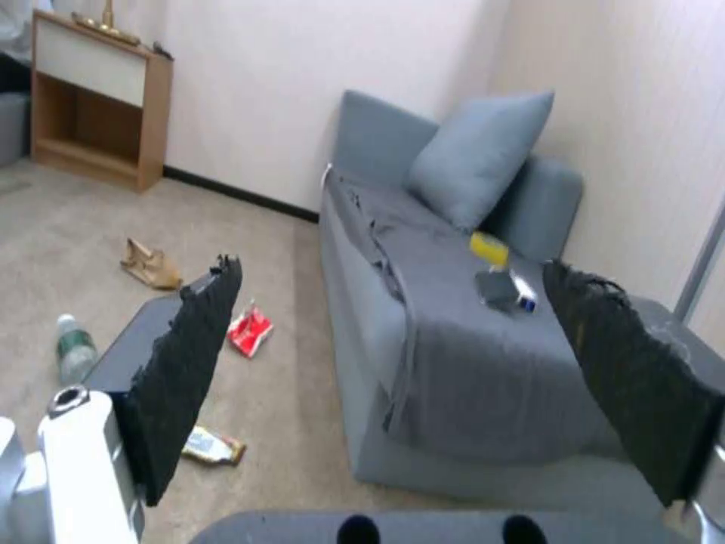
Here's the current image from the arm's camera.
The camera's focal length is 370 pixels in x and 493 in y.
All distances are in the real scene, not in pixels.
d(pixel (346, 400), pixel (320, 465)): 14 centimetres
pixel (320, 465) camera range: 74 centimetres
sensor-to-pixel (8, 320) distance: 77 centimetres
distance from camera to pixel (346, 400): 85 centimetres
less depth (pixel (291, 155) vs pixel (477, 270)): Pixel (477, 270)
